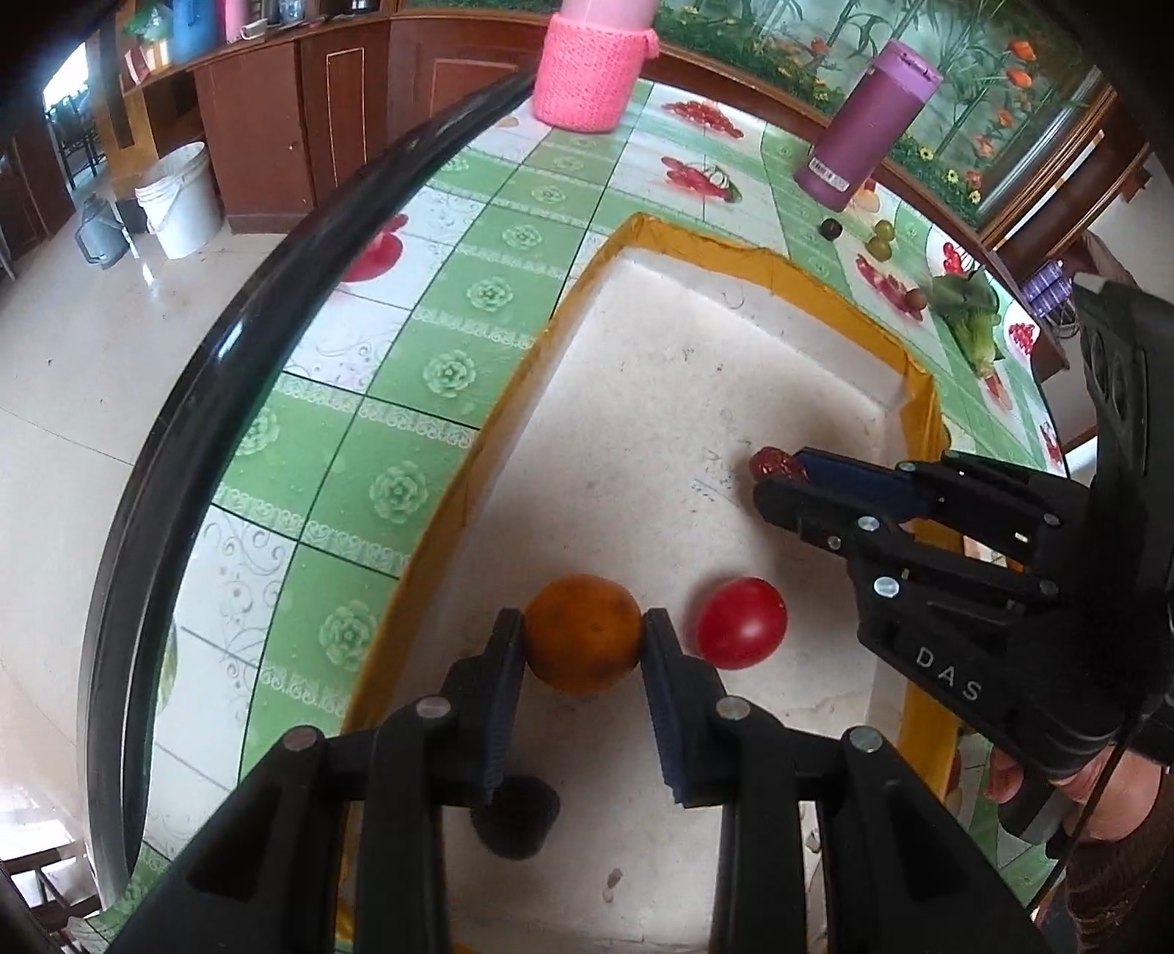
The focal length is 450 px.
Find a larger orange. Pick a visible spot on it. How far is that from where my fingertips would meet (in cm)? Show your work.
Where the fingertips would meet: pixel (579, 623), depth ≈ 13.1 cm
Larger orange: pixel (585, 621), depth ≈ 10.5 cm
Ahead = object depth - fingertip depth = 10.5 - 13.1 = -2.6 cm
Right of the fingertips ≈ 0.1 cm
Down from the fingertips ≈ -0.7 cm
Straight-line distance = √(ahead² + right² + down²) = √((-2.6)² + 0.1² + (-0.7)²) = 2.7 cm
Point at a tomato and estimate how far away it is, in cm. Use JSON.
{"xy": [743, 617], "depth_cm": 13.1}
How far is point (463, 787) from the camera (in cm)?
6.2
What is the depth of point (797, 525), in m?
0.14
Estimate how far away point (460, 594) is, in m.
0.14
